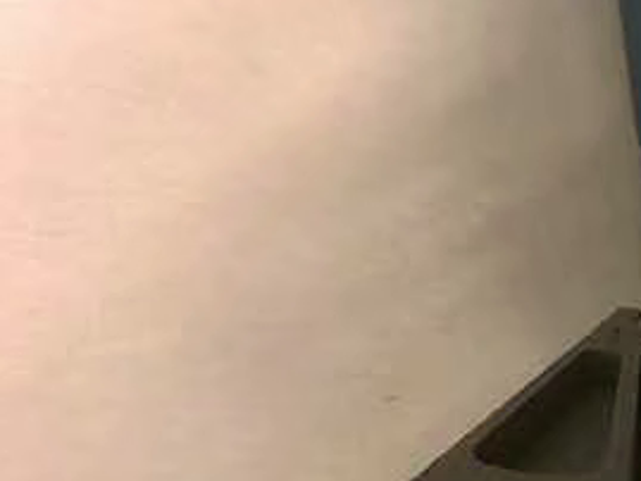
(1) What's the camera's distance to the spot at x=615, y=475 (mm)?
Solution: 87 mm
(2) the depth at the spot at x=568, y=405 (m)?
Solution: 0.103 m
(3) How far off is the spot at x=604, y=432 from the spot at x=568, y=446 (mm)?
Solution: 4 mm
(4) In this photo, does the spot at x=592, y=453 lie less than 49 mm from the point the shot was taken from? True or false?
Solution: false
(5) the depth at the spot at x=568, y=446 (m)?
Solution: 0.096 m
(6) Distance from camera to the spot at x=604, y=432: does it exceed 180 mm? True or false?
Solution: false
